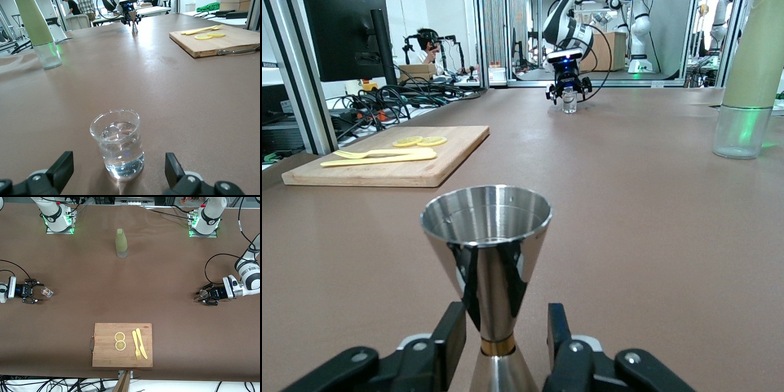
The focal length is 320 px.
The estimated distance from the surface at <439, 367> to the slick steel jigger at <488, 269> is 51 mm.
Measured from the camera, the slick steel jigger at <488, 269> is 97 mm away.
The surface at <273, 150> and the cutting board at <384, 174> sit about 406 mm from each other.
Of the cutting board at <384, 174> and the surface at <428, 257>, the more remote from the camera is the cutting board at <384, 174>.
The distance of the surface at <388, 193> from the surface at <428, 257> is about 180 mm.
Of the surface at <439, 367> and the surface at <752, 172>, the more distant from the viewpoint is the surface at <752, 172>.
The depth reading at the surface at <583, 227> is 328 mm.
